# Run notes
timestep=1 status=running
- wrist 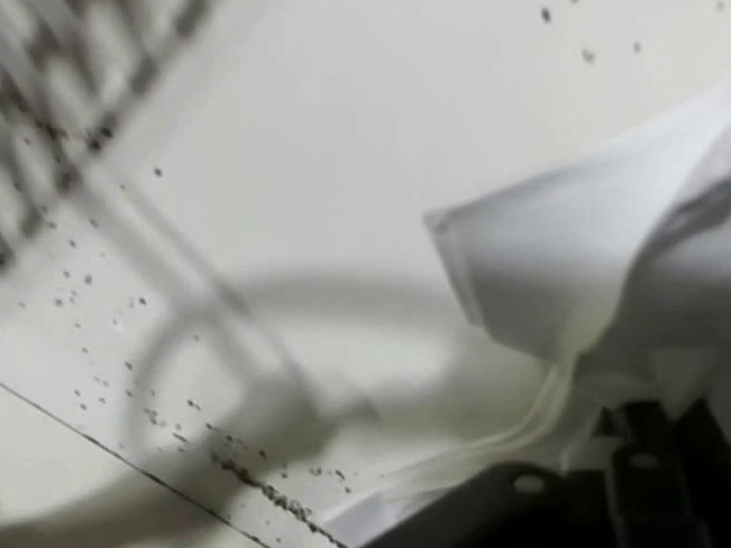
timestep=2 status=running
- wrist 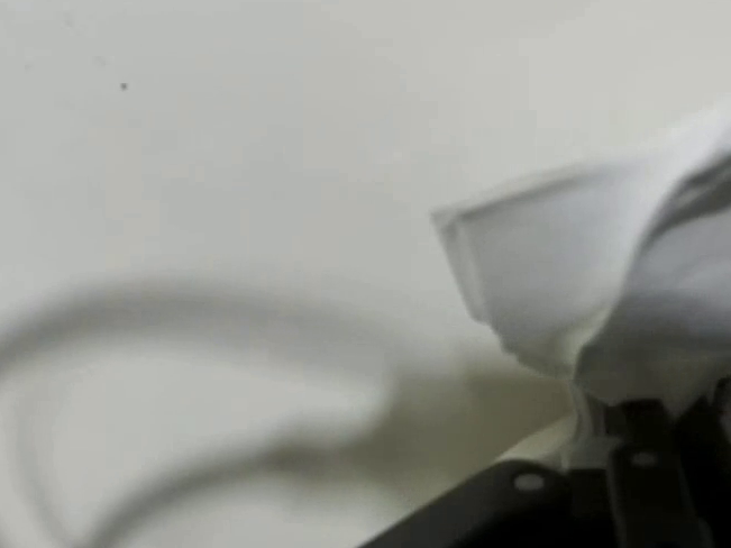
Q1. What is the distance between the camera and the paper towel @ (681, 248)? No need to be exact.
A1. 0.13 meters

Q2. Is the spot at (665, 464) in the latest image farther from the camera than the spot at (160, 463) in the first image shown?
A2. No

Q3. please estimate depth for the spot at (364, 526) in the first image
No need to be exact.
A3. 0.23 meters

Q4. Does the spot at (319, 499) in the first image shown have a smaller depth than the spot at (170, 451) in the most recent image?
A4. No

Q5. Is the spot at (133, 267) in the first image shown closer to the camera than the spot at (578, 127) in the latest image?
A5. No

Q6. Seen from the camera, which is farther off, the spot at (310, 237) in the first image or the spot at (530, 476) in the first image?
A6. The spot at (310, 237) in the first image

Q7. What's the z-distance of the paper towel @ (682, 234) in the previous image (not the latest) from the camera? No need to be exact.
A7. 0.13 meters

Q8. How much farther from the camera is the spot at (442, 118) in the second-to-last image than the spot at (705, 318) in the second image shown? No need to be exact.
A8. 0.03 meters

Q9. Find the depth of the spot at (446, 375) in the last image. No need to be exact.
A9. 0.17 meters

